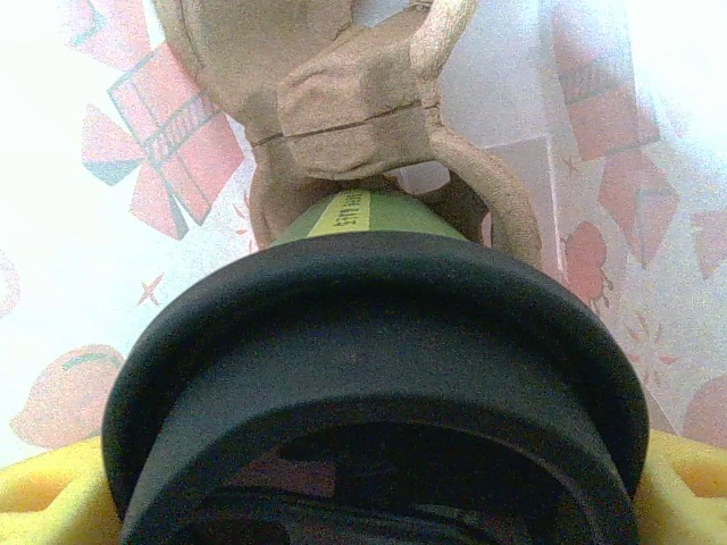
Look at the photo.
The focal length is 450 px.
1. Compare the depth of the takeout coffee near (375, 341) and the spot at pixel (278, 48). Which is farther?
the spot at pixel (278, 48)
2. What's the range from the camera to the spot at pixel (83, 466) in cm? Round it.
7 centimetres
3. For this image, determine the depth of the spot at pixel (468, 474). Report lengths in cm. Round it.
6 centimetres
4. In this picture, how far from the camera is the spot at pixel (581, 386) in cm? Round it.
7 centimetres
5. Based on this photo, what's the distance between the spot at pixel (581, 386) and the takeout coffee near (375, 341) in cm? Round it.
4 centimetres
